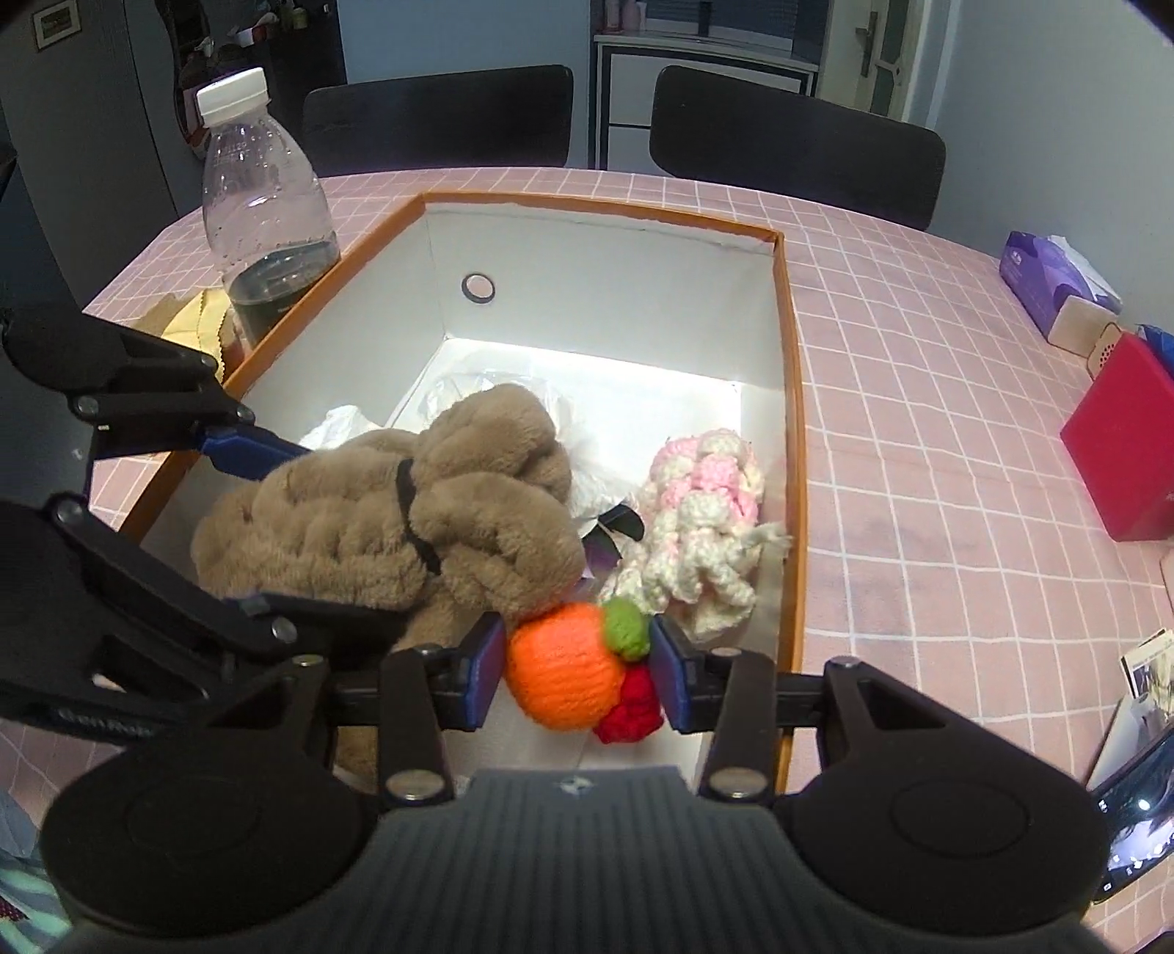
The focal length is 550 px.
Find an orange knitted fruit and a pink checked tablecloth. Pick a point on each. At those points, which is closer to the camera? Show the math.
Orange knitted fruit: pixel (560, 674), depth: about 14.1 cm
Pink checked tablecloth: pixel (916, 439), depth: about 32.6 cm
Compare the depths: 14.1 < 32.6
Answer: orange knitted fruit
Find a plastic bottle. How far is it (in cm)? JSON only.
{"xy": [257, 197], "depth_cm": 18.3}
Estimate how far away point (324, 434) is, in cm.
24.0
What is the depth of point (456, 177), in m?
0.584
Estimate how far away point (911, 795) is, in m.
0.047
